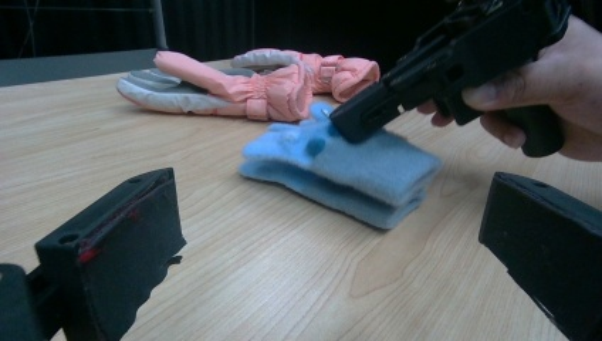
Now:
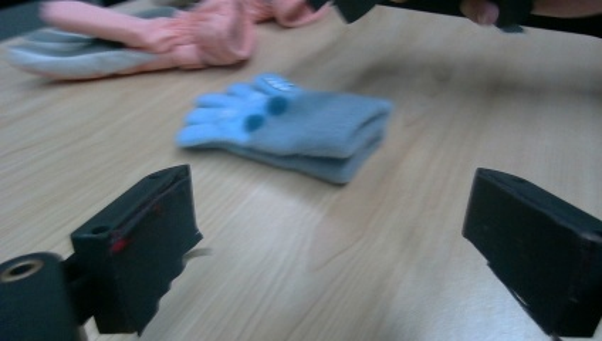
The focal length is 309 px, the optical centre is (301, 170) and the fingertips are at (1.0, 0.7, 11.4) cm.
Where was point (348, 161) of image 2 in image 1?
[394, 210]
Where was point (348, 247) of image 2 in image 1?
[387, 285]
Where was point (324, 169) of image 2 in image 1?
[370, 214]
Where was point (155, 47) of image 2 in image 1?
[232, 97]
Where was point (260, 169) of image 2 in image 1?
[310, 207]
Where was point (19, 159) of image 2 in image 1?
[105, 163]
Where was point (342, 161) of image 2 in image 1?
[389, 208]
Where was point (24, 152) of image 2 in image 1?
[110, 158]
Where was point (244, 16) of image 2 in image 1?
[307, 87]
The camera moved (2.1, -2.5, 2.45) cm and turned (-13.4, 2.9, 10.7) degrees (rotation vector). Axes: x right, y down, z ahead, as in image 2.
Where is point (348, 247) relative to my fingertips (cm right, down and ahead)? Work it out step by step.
Match in image 1: (387, 285)
Lens distortion: small
Without the rotation = (387, 285) rotated by (13.4, -2.9, -10.7) degrees = (379, 192)
Shift in y = 192 - 247 = -55 px
Pixels from centre = 192 - 170 = 22 px
Depth = (focal length * move down - pixels from centre * move ahead) / shift = (309 * (-2.5) - 22 * 2.45) / (-55) = (-772.5 - 53.9) / (-55) = -826.4 / (-55) = 15.0 cm
Right of the camera = (x - centre x) * depth / focal length = (348 - 301) * 15.0 / 309 = 2.3 cm
Down from the camera = (y - centre y) * depth / focal length = (247 - 170) * 15.0 / 309 = 3.7 cm
Offset = (right, down, depth) - fingertips = (2.3, 3.7, 15.0) - (1.0, 0.7, 11.4) = (1.3, 3.0, 3.6) cm
Between the fingers? no
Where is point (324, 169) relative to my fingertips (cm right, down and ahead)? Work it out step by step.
Match in image 1: (370, 214)
Lens distortion: small
Without the rotation = (370, 214) rotated by (13.4, -2.9, -10.7) degrees = (354, 130)
Shift in y = 130 - 169 = -39 px
Pixels from centre = 130 - 170 = -40 px
Depth = (focal length * move down - pixels from centre * move ahead) / shift = (309 * (-2.5) - (-40) * 2.45) / (-39) = (-772.5 - (-98)) / (-39) = -674.5 / (-39) = 17.3 cm
Right of the camera = (x - centre x) * depth / focal length = (324 - 301) * 17.3 / 309 = 1.3 cm
Down from the camera = (y - centre y) * depth / focal length = (169 - 170) * 17.3 / 309 = -0.1 cm
Offset = (right, down, depth) - fingertips = (1.3, -0.1, 17.3) - (1.0, 0.7, 11.4) = (0.3, -0.8, 5.9) cm
Between the fingers? no
